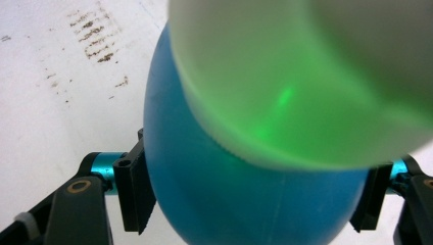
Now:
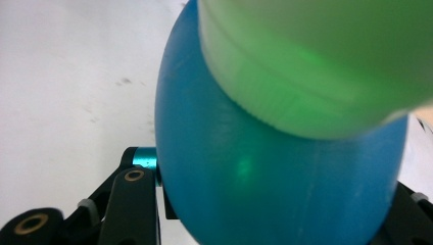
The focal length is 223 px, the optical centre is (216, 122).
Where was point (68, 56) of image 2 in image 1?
out of view
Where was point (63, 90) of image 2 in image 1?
out of view
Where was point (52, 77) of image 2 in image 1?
out of view
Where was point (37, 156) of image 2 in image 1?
out of view
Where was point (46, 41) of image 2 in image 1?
out of view
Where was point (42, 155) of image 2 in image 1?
out of view
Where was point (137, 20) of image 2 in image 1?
out of view
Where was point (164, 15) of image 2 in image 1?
out of view
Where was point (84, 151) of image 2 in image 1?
out of view
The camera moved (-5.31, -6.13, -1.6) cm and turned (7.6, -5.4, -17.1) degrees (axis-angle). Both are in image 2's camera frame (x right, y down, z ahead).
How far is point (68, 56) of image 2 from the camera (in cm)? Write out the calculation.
Same point in image 1: out of view, so can't triangulate
Depth ~ 27.9 cm
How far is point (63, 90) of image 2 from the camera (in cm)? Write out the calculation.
Same point in image 1: out of view, so can't triangulate
Depth ~ 26.1 cm
